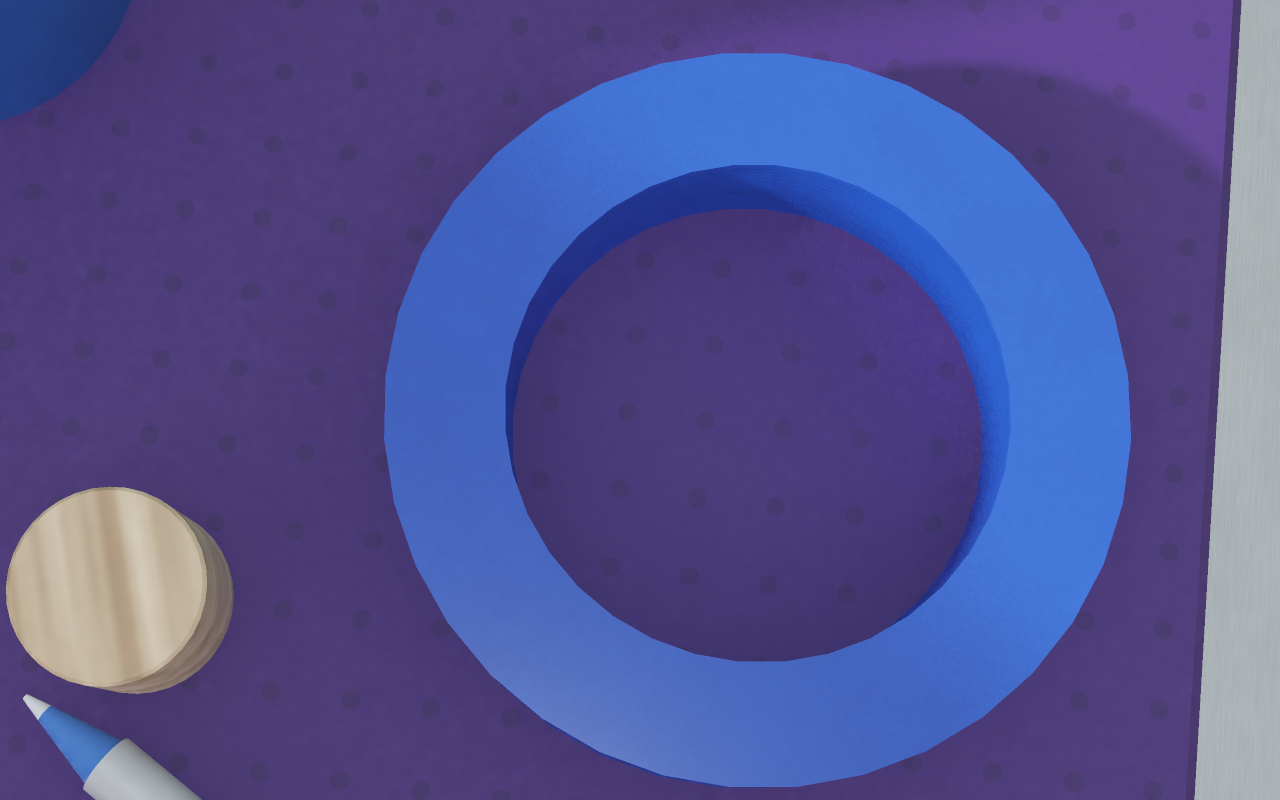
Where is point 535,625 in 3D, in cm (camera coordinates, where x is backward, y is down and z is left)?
(-29.7, 3.3, 1.5)

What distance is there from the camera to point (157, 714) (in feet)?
1.042

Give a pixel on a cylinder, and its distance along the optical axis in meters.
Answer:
(119, 591), 0.299 meters

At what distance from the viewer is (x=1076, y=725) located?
32.0cm

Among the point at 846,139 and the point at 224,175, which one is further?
the point at 224,175

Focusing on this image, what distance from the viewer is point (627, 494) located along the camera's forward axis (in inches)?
12.81

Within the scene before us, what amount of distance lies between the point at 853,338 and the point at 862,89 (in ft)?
0.137

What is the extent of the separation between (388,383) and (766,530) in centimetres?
6.6

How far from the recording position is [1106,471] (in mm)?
303

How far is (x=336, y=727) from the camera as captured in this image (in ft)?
1.042

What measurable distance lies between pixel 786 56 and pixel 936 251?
3.8 cm

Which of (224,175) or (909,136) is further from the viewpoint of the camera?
(224,175)

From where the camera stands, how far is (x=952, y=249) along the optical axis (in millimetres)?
309

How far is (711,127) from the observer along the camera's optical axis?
1.024 ft

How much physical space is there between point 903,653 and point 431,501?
2.88 inches

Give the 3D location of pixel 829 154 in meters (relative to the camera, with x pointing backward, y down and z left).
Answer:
(-0.312, -0.038, -0.029)

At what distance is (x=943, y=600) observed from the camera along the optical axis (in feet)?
0.980

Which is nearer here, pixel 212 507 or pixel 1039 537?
pixel 1039 537
